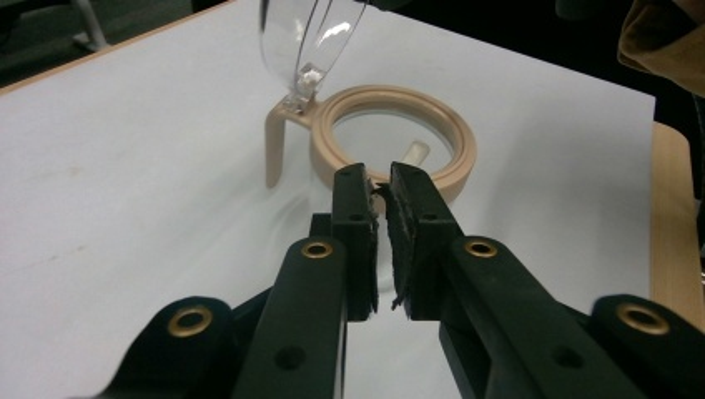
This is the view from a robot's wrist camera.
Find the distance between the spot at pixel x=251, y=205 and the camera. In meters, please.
Approx. 0.252 m
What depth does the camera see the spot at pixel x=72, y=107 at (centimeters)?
Approx. 30.0 cm
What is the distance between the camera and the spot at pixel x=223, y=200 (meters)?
Approx. 0.252 m
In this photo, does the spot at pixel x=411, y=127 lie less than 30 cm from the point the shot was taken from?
Yep
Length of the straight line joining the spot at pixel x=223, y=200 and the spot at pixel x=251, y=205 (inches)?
Approx. 0.8 in
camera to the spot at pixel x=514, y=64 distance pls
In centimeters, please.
Approx. 44.5 cm
